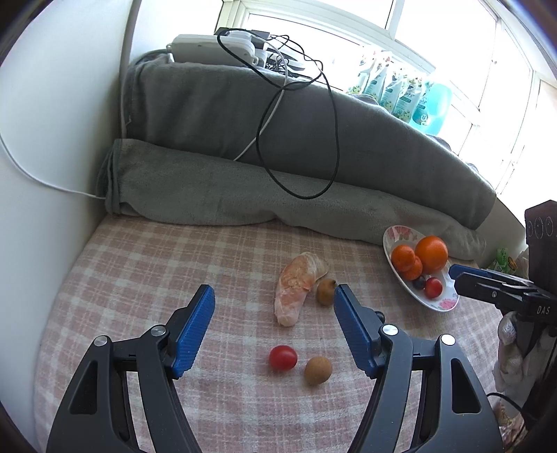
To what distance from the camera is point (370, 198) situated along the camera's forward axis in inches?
12.13

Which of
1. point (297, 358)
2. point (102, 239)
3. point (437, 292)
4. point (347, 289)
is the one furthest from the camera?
point (437, 292)

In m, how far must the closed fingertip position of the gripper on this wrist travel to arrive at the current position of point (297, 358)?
0.089

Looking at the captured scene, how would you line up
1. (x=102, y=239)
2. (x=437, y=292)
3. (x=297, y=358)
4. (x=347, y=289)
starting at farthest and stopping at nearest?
(x=437, y=292)
(x=102, y=239)
(x=297, y=358)
(x=347, y=289)

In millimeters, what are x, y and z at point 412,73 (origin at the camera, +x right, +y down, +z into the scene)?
(478, -552, 474)

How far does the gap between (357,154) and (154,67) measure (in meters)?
0.317

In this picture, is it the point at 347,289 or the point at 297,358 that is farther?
the point at 297,358

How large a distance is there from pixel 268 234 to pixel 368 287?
0.511 ft

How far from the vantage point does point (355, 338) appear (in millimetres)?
79

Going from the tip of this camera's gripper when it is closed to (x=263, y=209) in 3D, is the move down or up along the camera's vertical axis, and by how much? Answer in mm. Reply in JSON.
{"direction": "up", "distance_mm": 64}

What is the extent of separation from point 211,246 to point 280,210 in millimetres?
100

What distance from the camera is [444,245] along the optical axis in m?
0.274

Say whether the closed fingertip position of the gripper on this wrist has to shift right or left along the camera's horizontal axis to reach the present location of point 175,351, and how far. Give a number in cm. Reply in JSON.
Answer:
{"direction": "left", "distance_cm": 3.6}

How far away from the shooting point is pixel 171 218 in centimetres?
25.9

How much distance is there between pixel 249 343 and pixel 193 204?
0.182 meters

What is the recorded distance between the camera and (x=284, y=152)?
0.938 ft

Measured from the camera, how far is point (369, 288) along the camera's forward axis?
0.264m

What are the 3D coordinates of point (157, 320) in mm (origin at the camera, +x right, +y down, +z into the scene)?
(-111, 83, 169)

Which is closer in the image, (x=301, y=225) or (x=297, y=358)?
(x=297, y=358)

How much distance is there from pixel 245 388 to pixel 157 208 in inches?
9.17

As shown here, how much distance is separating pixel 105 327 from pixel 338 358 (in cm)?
23.4

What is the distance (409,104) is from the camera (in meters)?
0.531

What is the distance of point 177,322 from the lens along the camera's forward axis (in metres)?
0.077

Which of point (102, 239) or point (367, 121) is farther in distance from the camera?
point (367, 121)

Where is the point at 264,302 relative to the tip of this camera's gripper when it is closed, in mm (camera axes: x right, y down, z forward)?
(-11, 40, 87)

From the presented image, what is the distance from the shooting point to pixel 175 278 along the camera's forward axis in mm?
207

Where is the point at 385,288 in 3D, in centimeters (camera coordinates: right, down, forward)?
(15.9, 8.1, 27.0)
